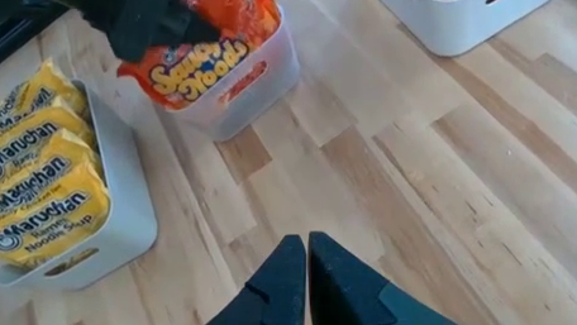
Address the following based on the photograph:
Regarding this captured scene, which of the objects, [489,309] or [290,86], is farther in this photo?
[290,86]

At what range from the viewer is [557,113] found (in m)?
0.342

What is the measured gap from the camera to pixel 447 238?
1.078ft

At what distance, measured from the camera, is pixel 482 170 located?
34.2 centimetres

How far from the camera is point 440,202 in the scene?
0.341 metres

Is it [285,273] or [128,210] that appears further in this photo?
[128,210]

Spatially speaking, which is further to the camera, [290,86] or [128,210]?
[290,86]

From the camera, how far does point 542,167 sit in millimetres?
328

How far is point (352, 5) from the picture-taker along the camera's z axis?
1.496 feet

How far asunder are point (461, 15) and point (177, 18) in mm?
222

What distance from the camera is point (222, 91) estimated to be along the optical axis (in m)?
0.372

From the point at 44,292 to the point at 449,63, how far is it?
1.574 ft

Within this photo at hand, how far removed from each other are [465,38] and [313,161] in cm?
17.0

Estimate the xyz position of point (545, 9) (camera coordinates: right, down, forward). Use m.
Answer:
(0.229, -0.136, 0.381)

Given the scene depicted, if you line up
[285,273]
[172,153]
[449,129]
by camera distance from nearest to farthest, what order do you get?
[285,273] → [449,129] → [172,153]

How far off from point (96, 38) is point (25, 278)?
14.84 inches

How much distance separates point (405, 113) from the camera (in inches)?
15.15

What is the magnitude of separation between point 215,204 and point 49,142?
16.2 cm

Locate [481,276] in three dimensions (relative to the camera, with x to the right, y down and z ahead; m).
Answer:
(0.144, 0.086, 0.310)

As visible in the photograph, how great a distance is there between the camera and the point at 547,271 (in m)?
0.298

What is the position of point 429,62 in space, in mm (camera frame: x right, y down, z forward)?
(133, -94, 398)

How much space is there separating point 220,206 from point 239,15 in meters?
0.180

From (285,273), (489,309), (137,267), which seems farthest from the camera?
(137,267)
